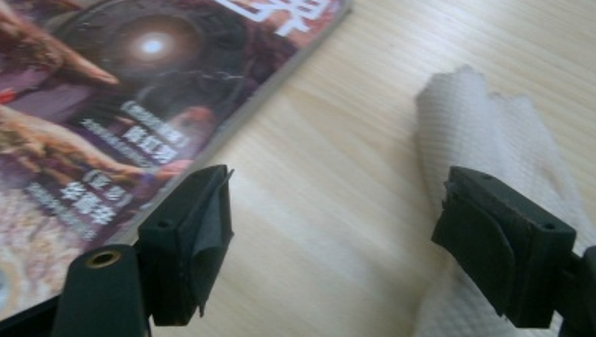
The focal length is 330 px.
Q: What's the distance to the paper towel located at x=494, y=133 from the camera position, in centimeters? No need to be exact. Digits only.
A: 15
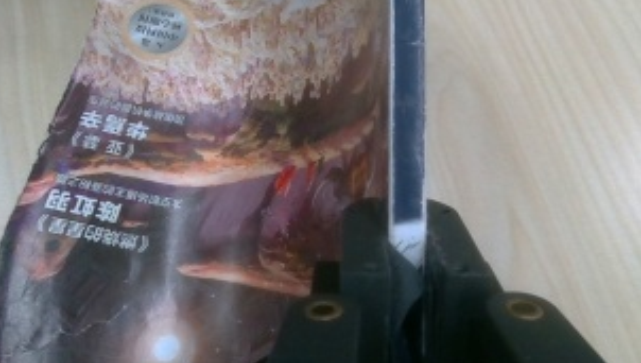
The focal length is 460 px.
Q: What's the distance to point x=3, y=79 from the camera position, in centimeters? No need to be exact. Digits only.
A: 20
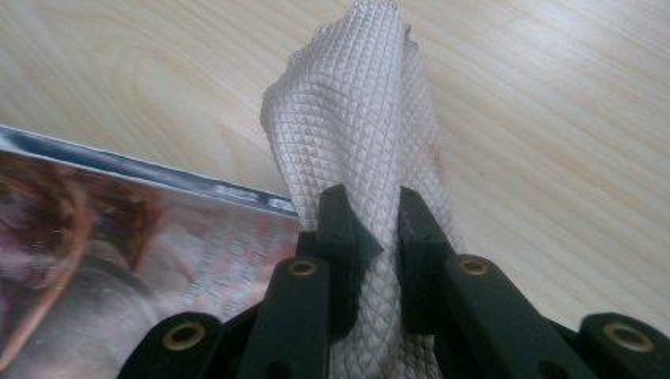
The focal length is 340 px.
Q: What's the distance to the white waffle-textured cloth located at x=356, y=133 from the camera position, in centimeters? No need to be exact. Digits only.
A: 9
